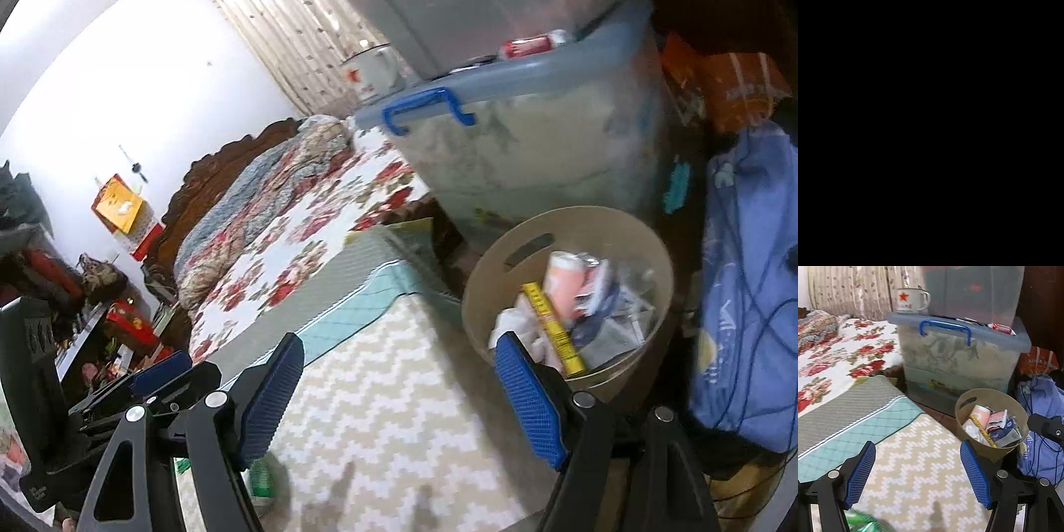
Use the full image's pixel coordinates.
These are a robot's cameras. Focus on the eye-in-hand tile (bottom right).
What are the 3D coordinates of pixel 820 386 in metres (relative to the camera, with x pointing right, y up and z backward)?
(-0.492, 0.064, -0.565)

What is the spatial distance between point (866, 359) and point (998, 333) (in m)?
0.63

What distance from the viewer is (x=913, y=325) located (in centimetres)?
42.5

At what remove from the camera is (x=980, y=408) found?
1.472ft

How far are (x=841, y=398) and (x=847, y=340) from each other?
0.82 metres

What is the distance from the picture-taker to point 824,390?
53.3 centimetres

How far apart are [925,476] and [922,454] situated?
4.8 cm

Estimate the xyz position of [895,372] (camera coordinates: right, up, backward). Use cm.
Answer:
(-15.1, 11.3, -64.8)

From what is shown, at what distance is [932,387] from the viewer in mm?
593

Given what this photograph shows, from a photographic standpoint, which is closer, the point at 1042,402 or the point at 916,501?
the point at 916,501

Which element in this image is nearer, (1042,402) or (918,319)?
(918,319)

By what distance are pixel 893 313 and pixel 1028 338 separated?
0.44 meters

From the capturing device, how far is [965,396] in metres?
0.45

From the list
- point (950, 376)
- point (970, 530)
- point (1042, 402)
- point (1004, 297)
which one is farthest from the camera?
point (1042, 402)

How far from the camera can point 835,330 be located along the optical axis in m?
1.11

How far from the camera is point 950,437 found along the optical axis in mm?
311

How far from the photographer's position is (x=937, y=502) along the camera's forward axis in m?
0.21
